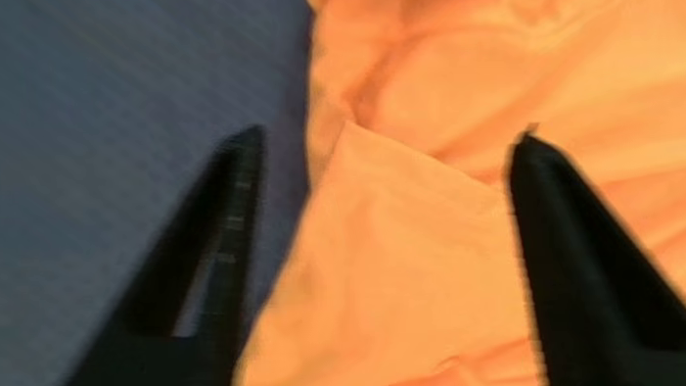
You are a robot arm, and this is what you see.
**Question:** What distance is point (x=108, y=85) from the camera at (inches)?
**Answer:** Roughly 10.6 inches.

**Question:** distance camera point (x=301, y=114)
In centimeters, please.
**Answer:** Estimated at 27.4 centimeters.

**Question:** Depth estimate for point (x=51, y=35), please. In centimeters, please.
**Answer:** 27.3 centimeters.

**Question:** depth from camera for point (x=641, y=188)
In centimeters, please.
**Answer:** I'd say 28.9 centimeters.

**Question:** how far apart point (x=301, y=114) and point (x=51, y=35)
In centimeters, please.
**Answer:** Estimated: 11.5 centimeters.

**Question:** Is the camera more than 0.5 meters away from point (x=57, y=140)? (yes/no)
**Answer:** No

